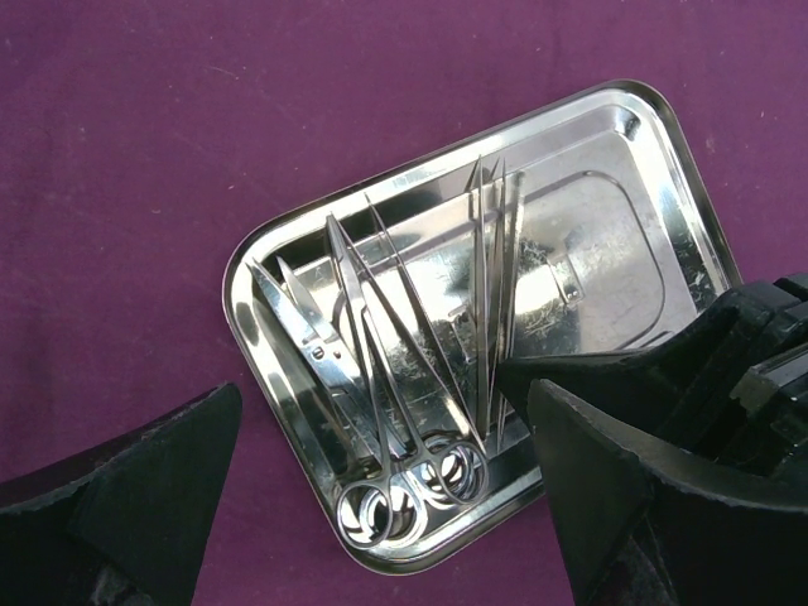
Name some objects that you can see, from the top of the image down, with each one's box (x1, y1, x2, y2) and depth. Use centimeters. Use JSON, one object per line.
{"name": "metal tray", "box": [223, 81, 740, 574], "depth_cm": 25.8}
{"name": "metal scissors", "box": [327, 216, 489, 549], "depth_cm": 21.7}

